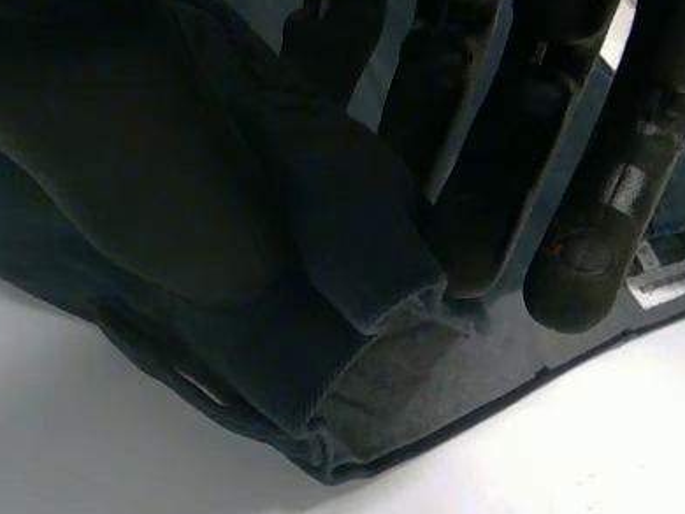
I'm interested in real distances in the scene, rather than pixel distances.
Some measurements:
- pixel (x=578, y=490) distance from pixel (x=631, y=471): 3.4 centimetres.
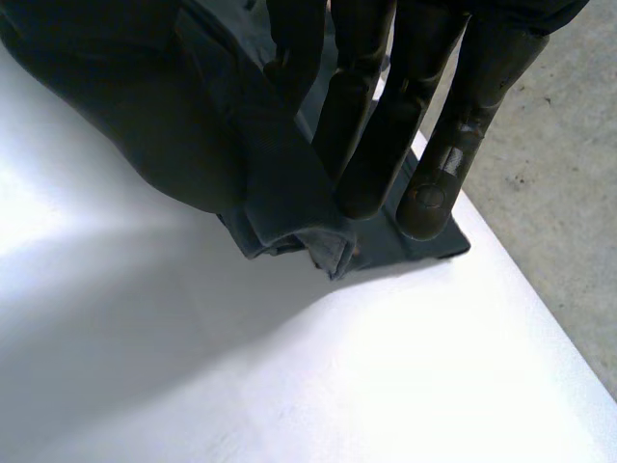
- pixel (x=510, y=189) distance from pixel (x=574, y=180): 8.2 centimetres.
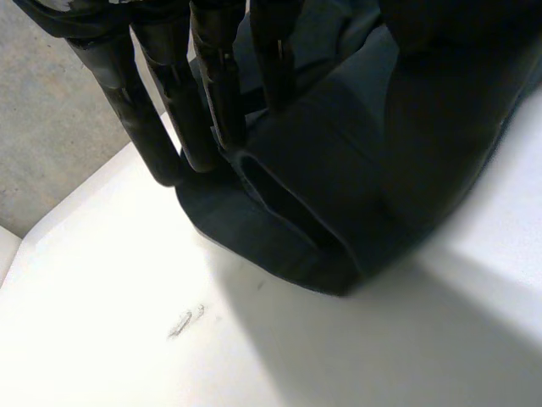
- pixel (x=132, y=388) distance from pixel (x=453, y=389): 15.9 centimetres.
